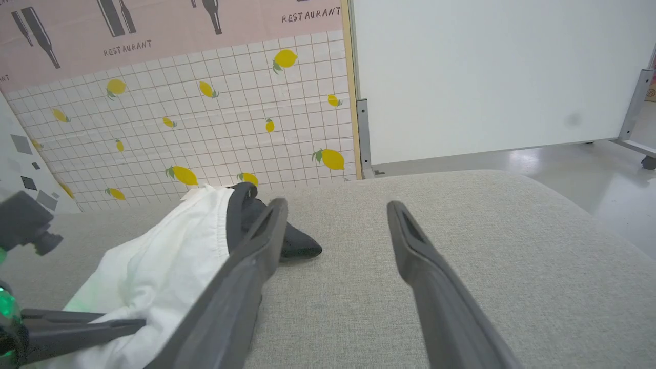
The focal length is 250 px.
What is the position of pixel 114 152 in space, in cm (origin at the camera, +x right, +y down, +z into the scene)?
(-83.3, -12.3, 96.9)

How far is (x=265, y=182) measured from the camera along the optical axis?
101.1 cm

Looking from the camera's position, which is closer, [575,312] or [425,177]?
[575,312]

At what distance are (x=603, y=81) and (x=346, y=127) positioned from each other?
1.067 m

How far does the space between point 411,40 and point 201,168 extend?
93.0 centimetres

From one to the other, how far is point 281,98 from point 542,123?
1.085 m

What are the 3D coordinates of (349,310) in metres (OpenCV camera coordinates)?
(0.020, 0.112, 0.221)

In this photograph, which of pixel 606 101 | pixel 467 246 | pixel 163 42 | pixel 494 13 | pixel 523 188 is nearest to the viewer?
pixel 467 246

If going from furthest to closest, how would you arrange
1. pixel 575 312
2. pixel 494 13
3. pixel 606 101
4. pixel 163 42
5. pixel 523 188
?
pixel 606 101 → pixel 494 13 → pixel 163 42 → pixel 523 188 → pixel 575 312

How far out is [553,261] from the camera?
244mm

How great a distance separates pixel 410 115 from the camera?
1048 millimetres

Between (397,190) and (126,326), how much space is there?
1.166ft

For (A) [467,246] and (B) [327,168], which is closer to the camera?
(A) [467,246]

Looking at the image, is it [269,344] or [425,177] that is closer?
[269,344]

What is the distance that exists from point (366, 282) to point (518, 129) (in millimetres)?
1178

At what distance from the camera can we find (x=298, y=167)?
972mm

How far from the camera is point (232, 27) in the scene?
2.467ft

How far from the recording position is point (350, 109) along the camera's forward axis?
0.858 meters

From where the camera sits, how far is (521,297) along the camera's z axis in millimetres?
213

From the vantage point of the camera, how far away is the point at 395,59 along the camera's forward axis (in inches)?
37.29

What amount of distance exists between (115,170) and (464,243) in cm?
125.6

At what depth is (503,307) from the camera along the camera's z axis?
208 mm

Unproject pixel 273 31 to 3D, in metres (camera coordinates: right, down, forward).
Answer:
(-0.160, -0.460, 0.754)
